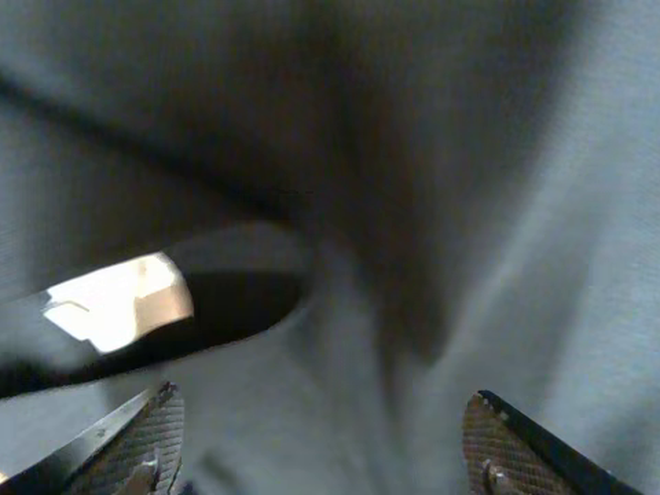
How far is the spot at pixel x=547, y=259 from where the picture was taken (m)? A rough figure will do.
0.11

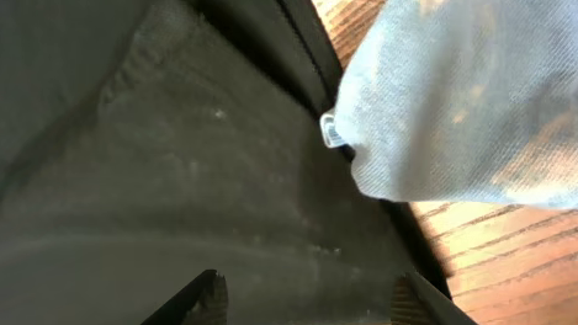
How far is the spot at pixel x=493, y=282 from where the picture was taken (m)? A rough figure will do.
0.15

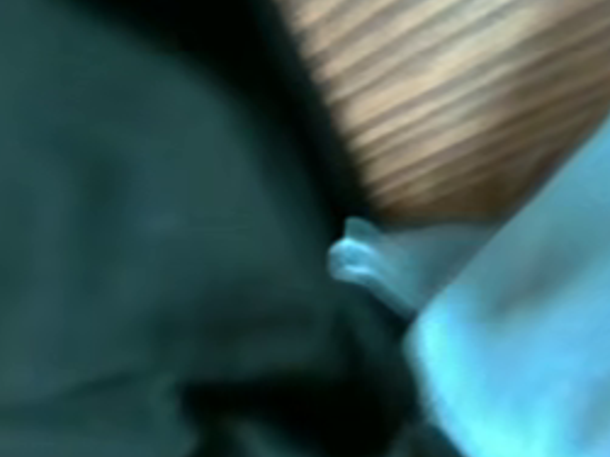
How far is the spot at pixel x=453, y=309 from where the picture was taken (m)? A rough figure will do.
0.11

